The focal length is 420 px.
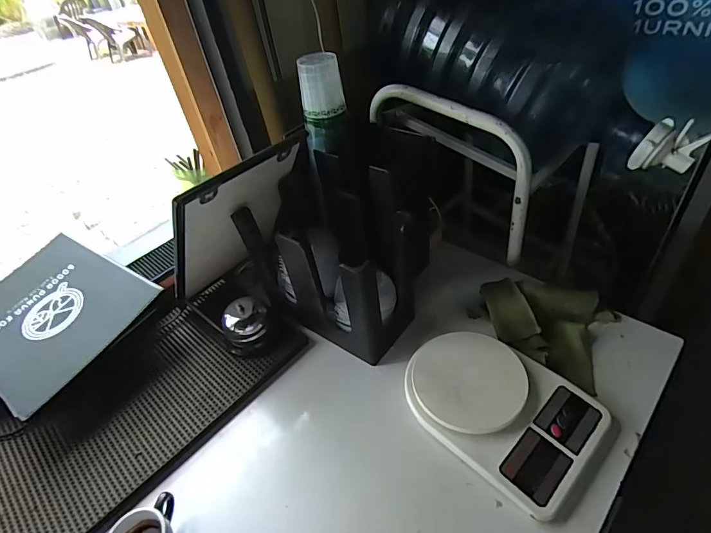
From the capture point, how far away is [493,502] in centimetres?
46.6

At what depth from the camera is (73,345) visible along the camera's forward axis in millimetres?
648

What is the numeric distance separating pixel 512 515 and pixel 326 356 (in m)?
0.31

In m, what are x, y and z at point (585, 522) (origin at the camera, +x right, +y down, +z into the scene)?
(0.242, 0.268, 0.440)

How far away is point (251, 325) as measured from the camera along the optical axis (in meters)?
0.64

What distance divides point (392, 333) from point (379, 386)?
78 mm

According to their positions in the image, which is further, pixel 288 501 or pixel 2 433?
pixel 2 433

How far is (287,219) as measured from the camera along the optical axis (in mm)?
679

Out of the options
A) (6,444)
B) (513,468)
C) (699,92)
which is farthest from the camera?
(699,92)

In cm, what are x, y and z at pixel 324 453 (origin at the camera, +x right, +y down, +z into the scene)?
(-3.9, 24.0, 53.7)

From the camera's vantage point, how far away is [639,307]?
3.198 ft

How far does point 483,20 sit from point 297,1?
11.48 inches

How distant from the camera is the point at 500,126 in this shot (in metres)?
0.58

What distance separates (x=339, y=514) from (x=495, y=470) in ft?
0.61

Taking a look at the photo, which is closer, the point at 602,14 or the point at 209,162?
the point at 602,14

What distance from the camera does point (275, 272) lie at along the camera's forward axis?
0.67 meters

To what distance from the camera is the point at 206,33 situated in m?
0.62

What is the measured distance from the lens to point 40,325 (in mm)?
655

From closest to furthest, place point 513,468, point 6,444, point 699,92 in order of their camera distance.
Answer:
point 513,468 → point 6,444 → point 699,92

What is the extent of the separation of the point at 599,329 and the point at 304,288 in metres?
0.43

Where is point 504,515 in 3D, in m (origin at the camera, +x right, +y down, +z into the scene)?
(0.161, 0.269, 0.451)

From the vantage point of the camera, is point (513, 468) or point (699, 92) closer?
point (513, 468)

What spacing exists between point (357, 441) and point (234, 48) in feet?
1.98
